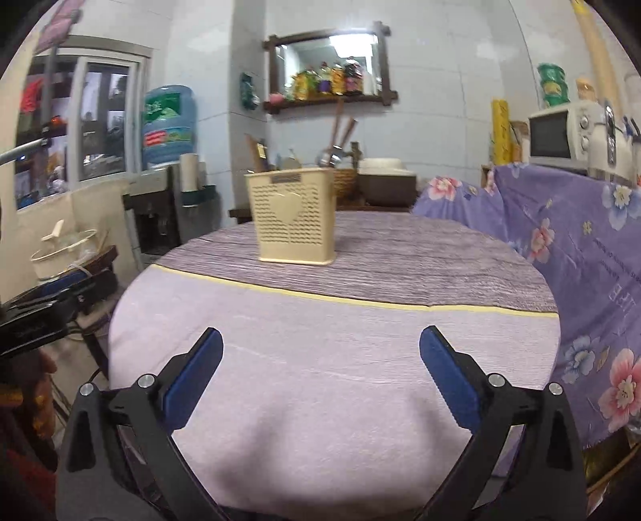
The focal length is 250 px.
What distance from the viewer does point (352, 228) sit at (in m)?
0.607

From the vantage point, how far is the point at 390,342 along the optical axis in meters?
0.218

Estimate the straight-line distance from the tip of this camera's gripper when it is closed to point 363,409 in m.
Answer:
0.078

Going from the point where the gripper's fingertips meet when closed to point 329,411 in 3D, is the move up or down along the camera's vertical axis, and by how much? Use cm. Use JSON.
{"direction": "down", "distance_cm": 7.1}

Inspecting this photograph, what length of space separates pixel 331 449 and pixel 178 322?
229 mm

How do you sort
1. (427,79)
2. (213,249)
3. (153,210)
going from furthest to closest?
(427,79)
(153,210)
(213,249)

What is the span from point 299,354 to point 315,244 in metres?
0.214

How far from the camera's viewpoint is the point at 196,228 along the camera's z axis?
1.086m

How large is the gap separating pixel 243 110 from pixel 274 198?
1.030 meters

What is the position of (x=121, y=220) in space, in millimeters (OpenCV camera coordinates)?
(-986, -188, 907)

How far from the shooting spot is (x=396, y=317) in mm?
255

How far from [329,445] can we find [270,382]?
0.246ft

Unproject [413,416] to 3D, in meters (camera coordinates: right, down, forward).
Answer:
(0.063, 0.109, 0.136)

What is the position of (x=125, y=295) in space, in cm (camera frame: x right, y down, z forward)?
(-33.0, 6.3, 31.6)

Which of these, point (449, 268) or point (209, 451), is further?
point (449, 268)

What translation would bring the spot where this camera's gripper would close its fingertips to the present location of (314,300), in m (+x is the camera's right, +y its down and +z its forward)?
(-0.010, 0.015, 0.173)

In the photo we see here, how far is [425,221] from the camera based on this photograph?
62.5 centimetres

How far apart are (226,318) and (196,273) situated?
0.176m

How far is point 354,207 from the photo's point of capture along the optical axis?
3.081 ft

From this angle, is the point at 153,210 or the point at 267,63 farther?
the point at 267,63

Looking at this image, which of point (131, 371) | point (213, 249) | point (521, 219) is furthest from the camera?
point (521, 219)

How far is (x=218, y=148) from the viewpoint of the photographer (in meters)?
1.044

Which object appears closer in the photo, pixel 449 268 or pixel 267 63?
pixel 449 268

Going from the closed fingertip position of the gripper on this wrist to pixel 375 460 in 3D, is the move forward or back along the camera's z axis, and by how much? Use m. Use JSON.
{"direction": "back", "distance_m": 0.021}

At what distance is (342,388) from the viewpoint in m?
0.170

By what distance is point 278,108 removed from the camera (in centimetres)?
123.3

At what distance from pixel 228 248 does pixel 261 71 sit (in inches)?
51.57
